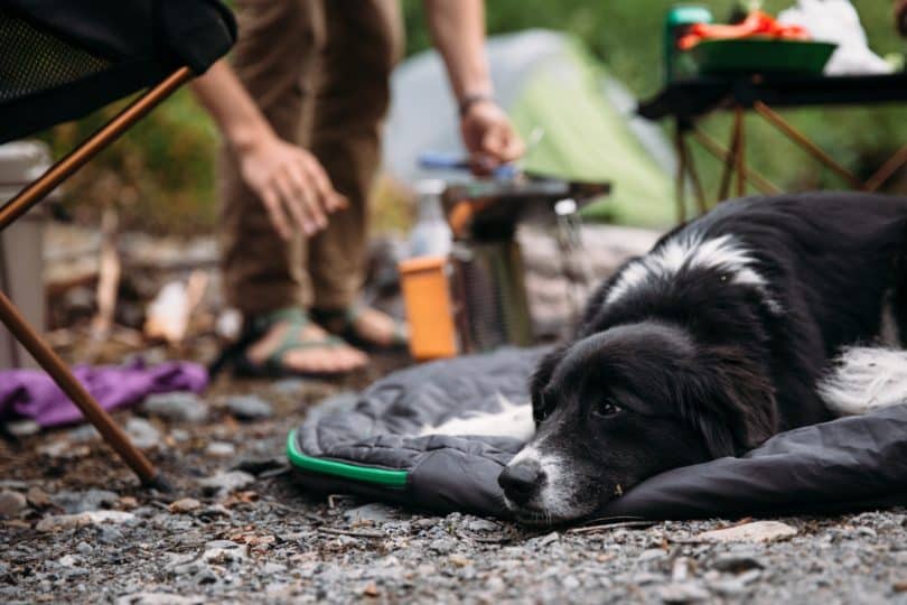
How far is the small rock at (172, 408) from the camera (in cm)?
409.4
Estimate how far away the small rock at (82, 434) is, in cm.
373.0
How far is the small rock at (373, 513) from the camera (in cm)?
250.0
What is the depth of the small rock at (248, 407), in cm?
412.1
